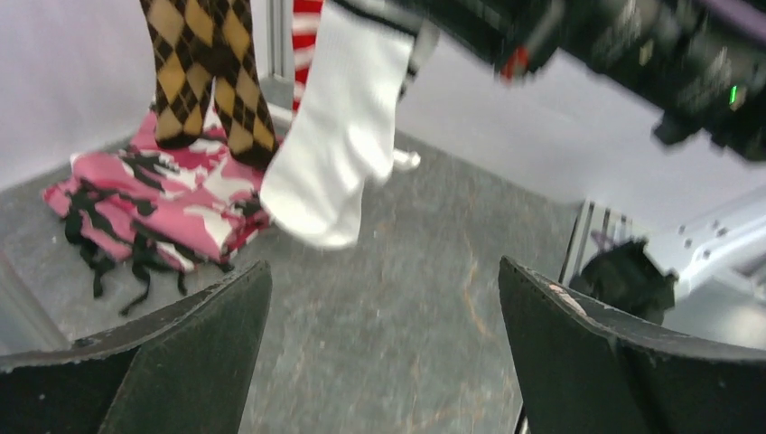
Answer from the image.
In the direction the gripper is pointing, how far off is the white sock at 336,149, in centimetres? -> About 17.3 cm.
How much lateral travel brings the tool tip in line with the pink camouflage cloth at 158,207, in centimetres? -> Left by 27.9 cm.
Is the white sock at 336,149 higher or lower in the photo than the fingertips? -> Higher.
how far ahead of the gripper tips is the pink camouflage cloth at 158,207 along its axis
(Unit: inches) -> About 9.2 in.
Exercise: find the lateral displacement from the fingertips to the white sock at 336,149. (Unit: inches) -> Left by 1.6 in.
